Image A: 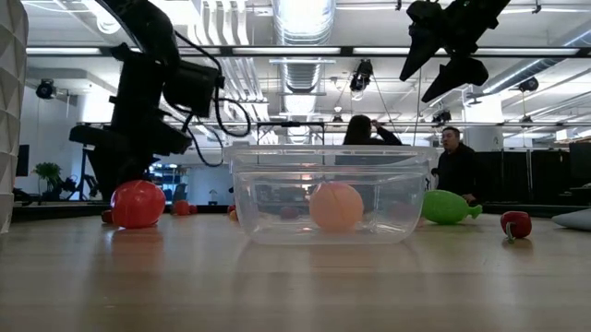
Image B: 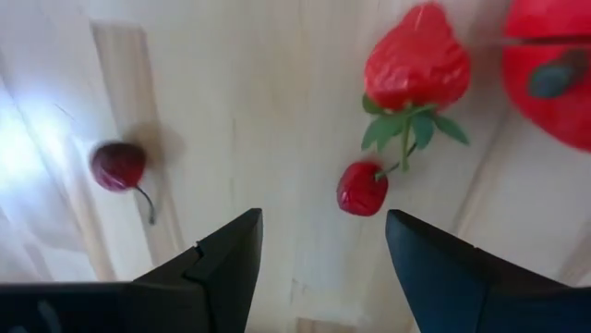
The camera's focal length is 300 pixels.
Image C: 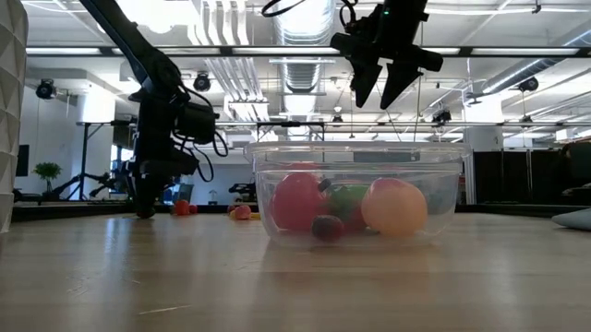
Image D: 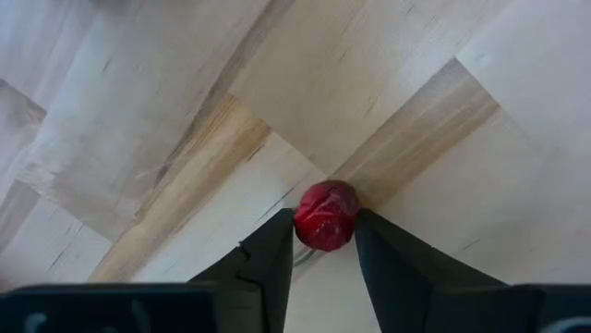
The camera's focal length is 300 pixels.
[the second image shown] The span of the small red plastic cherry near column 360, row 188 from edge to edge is 0.020 meters.
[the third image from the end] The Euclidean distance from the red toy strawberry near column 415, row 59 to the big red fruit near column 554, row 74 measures 0.032 meters.
